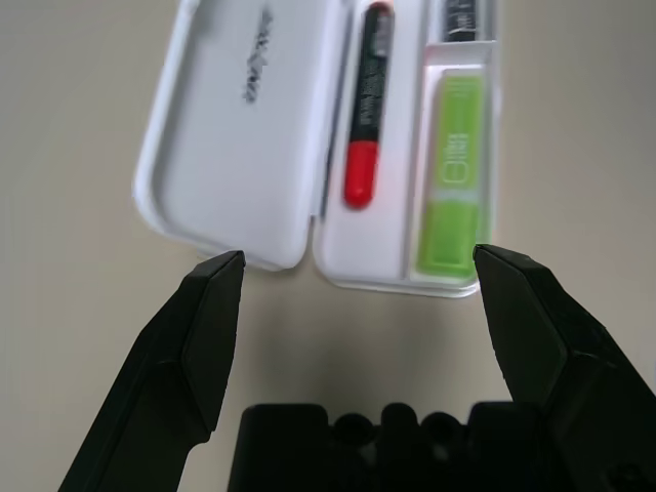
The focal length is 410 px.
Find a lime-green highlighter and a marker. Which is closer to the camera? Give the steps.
Lime-green highlighter: at (447, 241), depth ≈ 19.9 cm
Marker: at (379, 17), depth ≈ 23.3 cm
Compare the depths: 19.9 < 23.3
Closer to the camera: lime-green highlighter
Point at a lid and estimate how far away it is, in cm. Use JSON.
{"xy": [231, 171], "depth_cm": 18.4}
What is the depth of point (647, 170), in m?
0.190
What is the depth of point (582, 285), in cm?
18.4
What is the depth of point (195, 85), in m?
0.168
